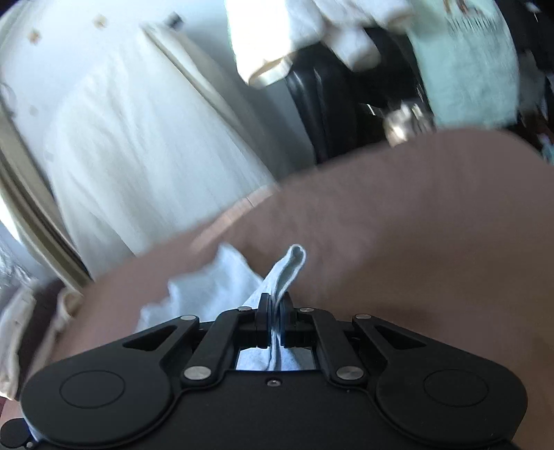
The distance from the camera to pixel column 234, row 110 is 25.0 in.
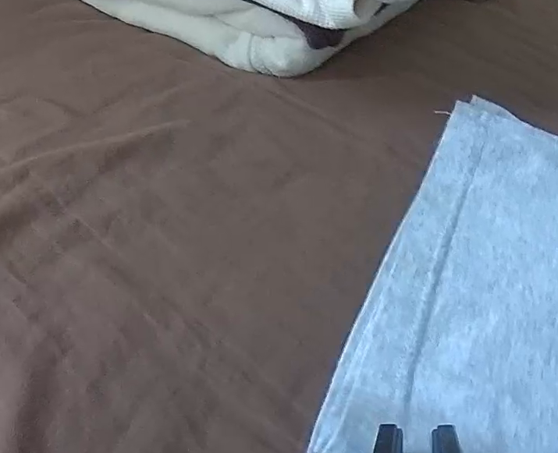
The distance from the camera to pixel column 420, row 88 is 15.4 in.
